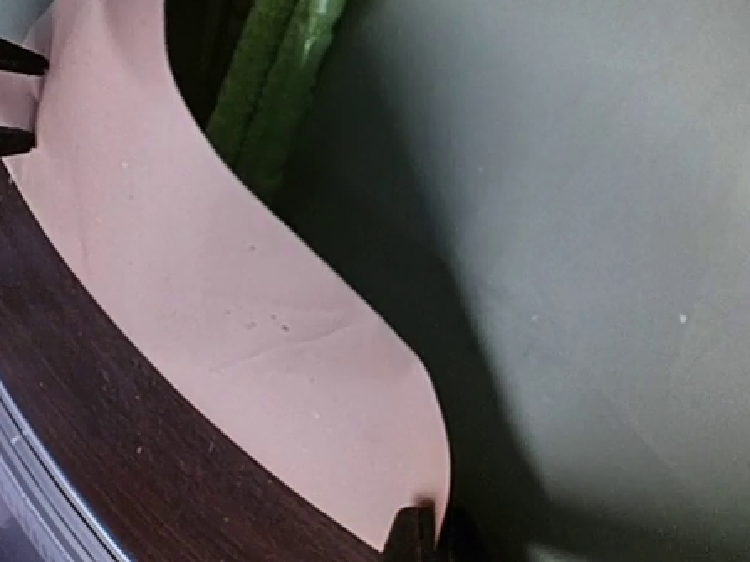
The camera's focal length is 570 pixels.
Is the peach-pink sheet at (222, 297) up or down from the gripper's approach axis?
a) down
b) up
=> b) up
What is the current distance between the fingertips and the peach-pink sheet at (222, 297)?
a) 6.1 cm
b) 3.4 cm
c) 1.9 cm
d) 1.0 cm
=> a) 6.1 cm
